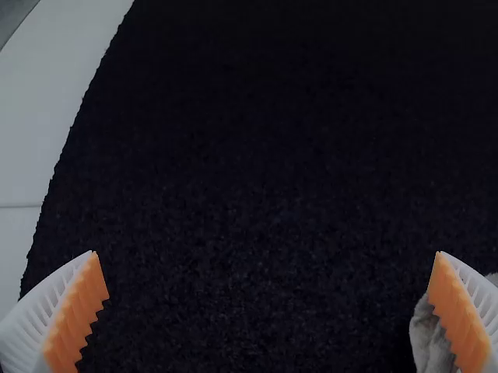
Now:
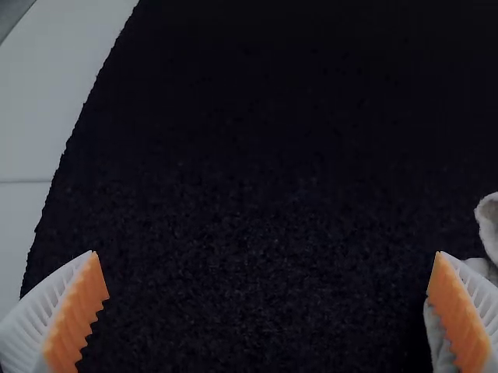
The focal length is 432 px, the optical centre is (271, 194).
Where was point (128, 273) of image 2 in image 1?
[117, 299]
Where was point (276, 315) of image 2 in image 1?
[261, 337]
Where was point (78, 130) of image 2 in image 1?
[65, 155]
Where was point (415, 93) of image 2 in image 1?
[401, 105]
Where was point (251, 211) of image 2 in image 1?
[235, 235]
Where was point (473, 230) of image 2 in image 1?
[461, 245]
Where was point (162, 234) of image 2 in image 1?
[148, 259]
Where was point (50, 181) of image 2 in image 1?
[39, 207]
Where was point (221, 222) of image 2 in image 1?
[205, 246]
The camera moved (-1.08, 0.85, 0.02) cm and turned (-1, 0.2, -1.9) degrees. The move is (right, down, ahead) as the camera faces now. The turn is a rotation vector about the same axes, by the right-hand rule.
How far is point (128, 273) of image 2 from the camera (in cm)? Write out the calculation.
In image 1: (117, 299)
Lens distortion: too large to triangulate
Depth ≈ 22.3 cm
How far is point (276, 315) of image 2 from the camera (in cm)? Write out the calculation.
In image 1: (261, 337)
Lens distortion: too large to triangulate
Depth ≈ 21.0 cm
